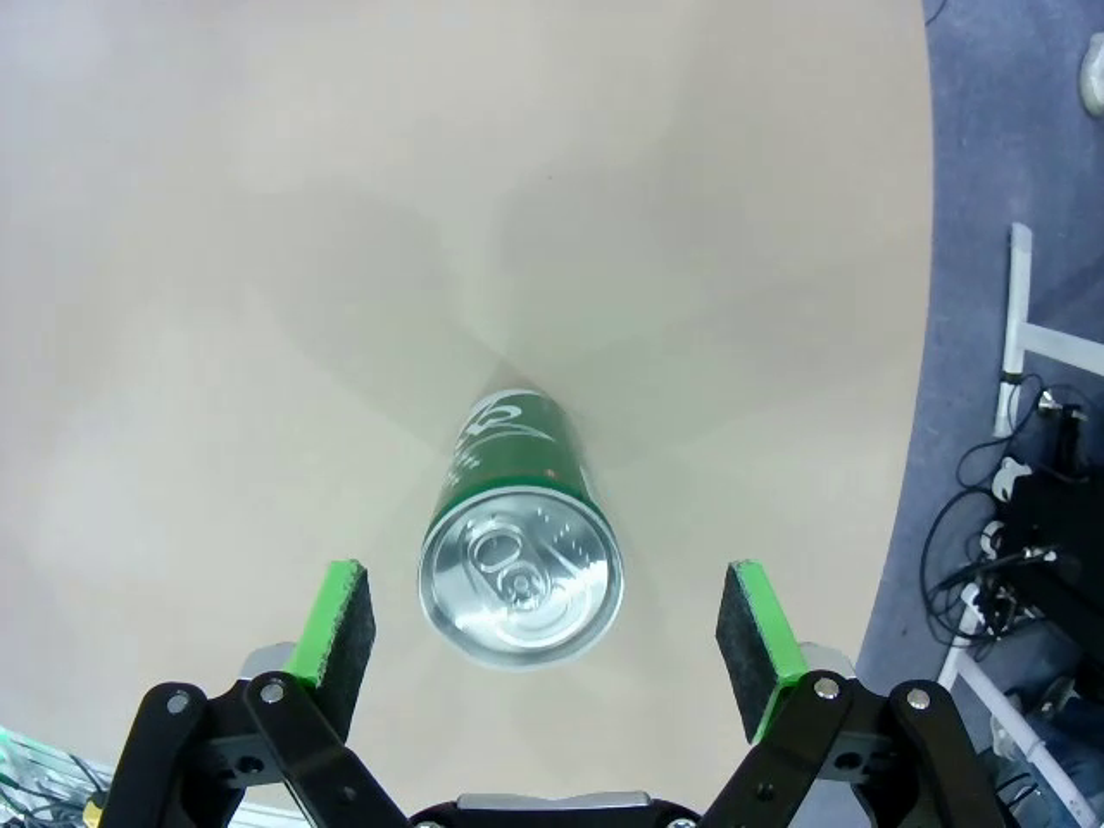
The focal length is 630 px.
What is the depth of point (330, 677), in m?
0.103
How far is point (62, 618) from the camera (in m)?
0.312
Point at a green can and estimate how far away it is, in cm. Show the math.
Pixel: (520, 573)
Endpoints: (419, 570), (594, 500)
Apparent span = sqrt((594 - 419)^2 + (570 - 500)^2) = 188 px
True span: about 4.8 cm
Distance = focal length * true span / apparent span = 630 * 4.8 / 188 = 16.1 cm
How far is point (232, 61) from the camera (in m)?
0.232
